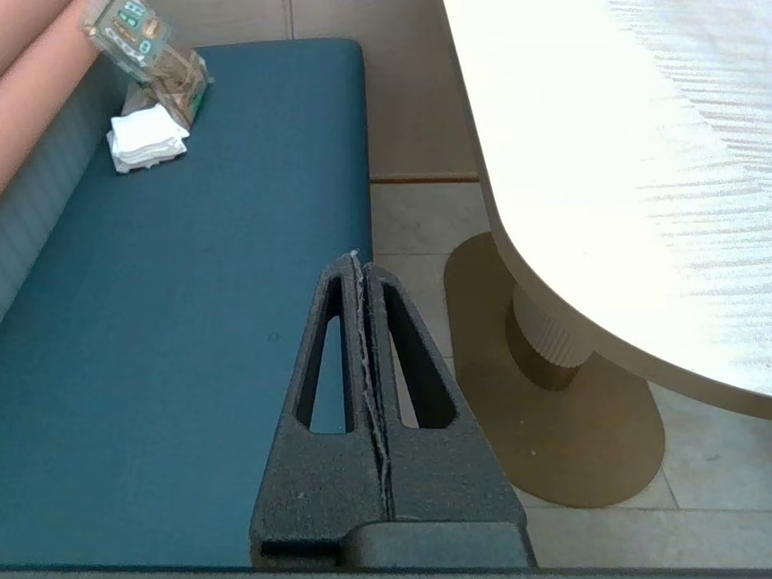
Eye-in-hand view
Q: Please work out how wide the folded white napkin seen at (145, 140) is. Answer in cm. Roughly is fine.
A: ~15 cm
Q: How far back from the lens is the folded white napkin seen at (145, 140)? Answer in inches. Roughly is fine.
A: ~37 in
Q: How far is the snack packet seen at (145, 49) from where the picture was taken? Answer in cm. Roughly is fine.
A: ~97 cm
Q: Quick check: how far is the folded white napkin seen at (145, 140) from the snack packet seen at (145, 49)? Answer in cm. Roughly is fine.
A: ~18 cm
